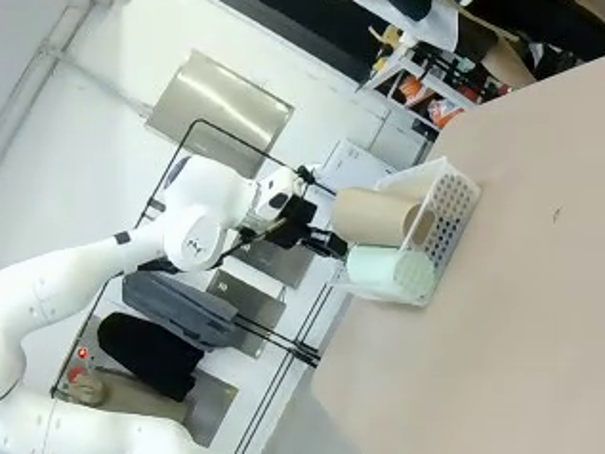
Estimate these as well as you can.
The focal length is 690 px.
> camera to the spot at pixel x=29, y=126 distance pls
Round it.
4.2 m
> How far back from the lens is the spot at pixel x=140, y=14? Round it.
4.3 m
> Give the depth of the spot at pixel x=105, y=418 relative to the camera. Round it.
1.0 m
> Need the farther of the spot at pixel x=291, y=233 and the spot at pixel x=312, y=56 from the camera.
The spot at pixel x=312, y=56
